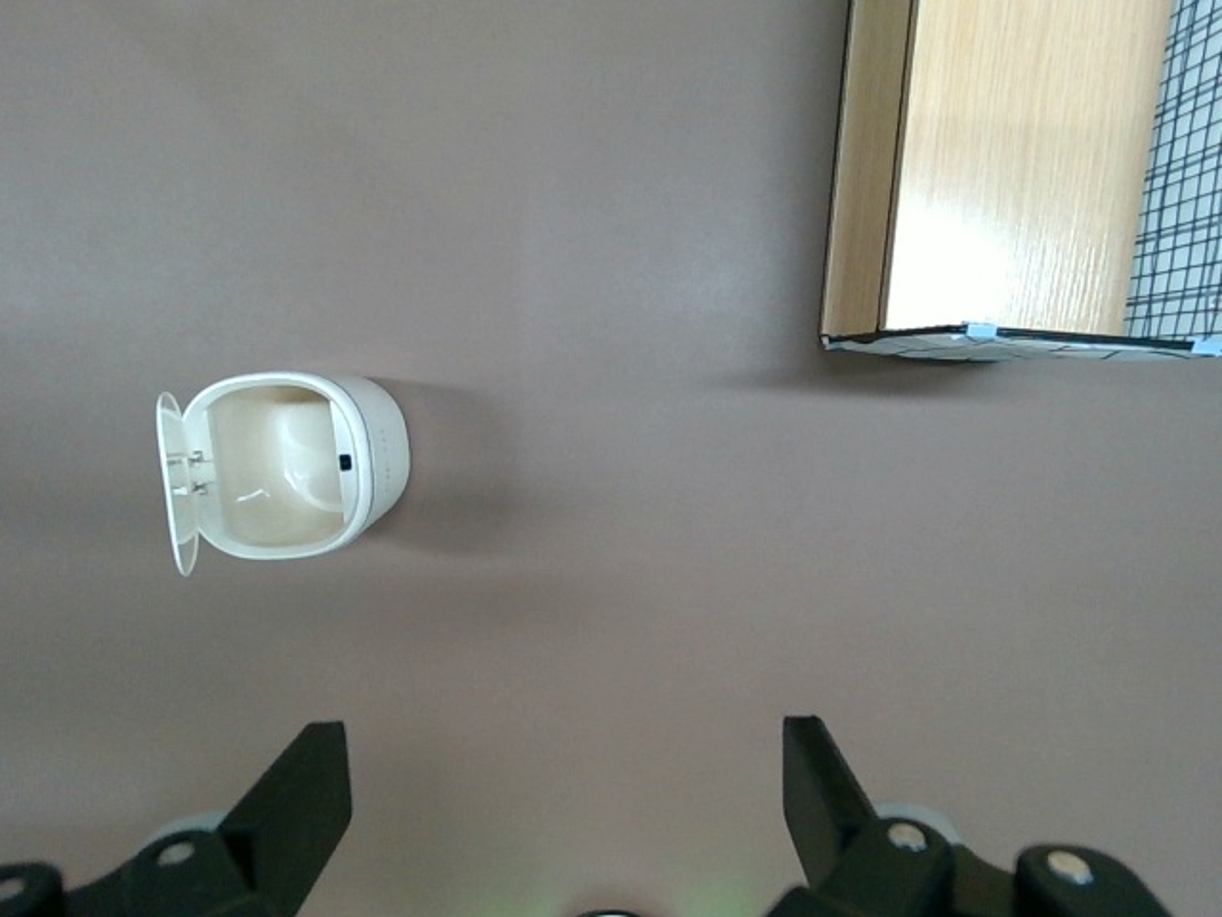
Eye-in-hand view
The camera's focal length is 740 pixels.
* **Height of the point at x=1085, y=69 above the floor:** 15.7 centimeters
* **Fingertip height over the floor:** 49.3 centimeters
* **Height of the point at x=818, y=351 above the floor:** 0.0 centimeters
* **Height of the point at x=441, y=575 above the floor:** 0.0 centimeters
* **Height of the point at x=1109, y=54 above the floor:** 15.7 centimeters
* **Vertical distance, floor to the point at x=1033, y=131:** 15.8 centimeters
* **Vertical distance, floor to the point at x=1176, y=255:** 19.2 centimeters
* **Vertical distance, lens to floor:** 64.0 centimeters
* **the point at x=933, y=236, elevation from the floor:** 15.8 centimeters
